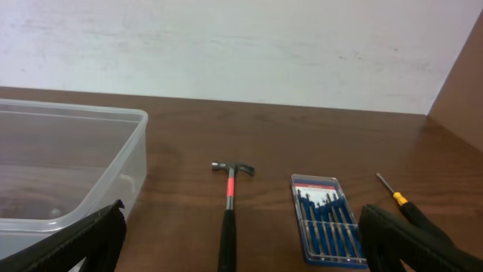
Projected onto the approach axis, the distance from the fingertips to the blue screwdriver set case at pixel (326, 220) comes to 17 cm.
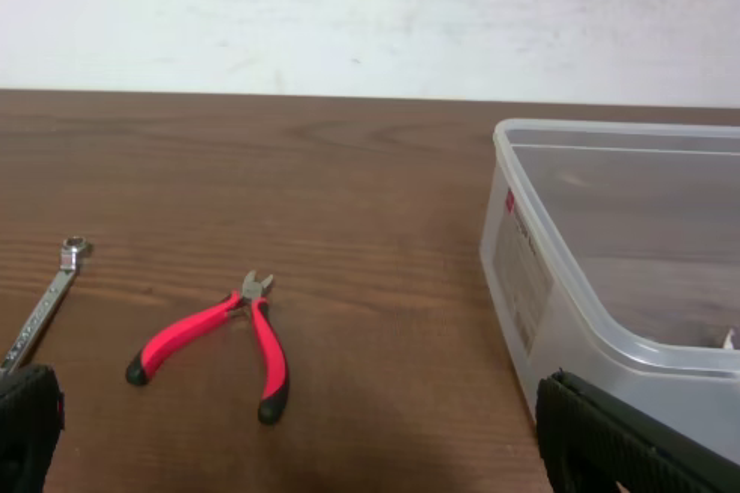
Projected onto the approach axis, the distance from the fingertips to the container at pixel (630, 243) comes to 23 cm.
